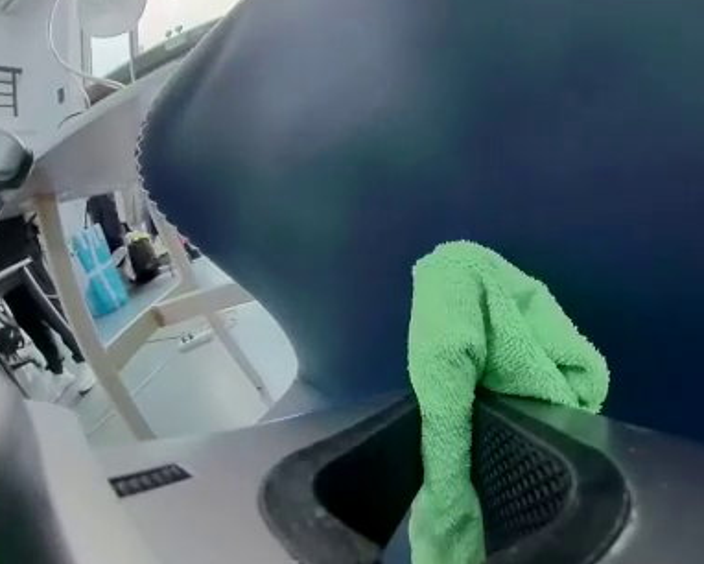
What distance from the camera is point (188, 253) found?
3726 millimetres

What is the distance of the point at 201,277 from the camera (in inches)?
123.16

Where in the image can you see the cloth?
[472, 371]

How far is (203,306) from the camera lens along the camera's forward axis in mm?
620

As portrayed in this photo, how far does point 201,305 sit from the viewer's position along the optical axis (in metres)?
0.618
